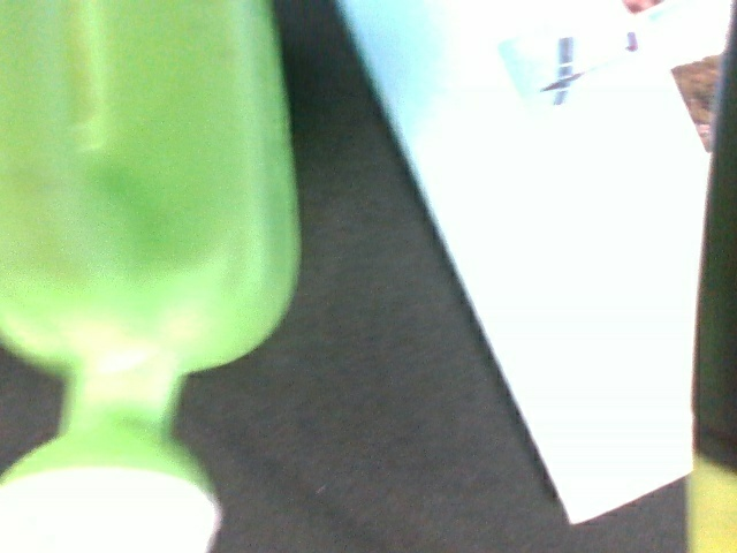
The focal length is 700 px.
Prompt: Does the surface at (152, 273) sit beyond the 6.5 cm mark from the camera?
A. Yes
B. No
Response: A

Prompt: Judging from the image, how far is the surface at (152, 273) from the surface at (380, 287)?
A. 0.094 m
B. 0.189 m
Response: A

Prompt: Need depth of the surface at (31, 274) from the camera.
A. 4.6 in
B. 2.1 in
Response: A

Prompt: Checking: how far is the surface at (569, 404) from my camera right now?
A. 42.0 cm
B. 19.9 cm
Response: B

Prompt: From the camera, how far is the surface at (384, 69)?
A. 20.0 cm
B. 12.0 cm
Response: A

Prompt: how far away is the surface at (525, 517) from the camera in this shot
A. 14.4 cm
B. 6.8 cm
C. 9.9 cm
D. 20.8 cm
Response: D

